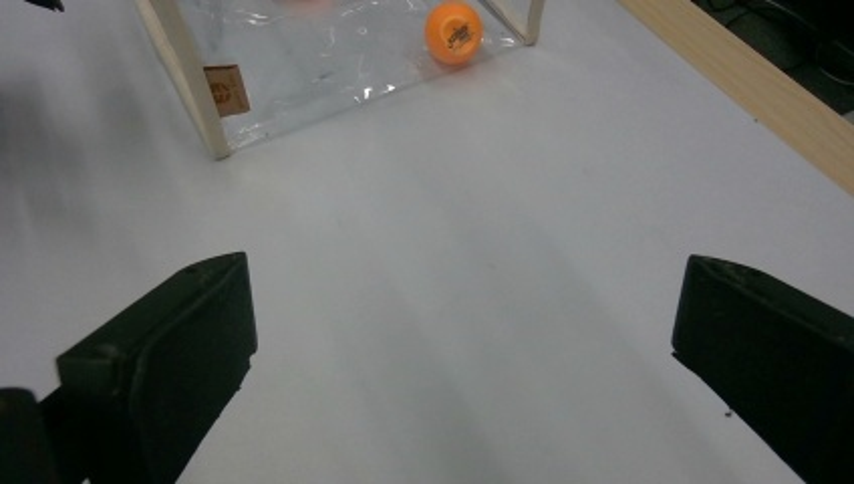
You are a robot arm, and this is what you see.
What is the longest measurement of the small brown label, in cm? A rough figure will do. -> Roughly 3 cm
Report the point-to-point distance between the bag at [303, 69] and the ball at [454, 33]. (in cm) A rough figure will do. -> Roughly 11 cm
Is the width of the small brown label above 4 cm? Yes or no? -> No
Of the small brown label and the ball, which lies nearer to the camera? -> The small brown label
How far away does the bag sit from the point where this was shot, in cm? A rough figure will do. -> Roughly 31 cm
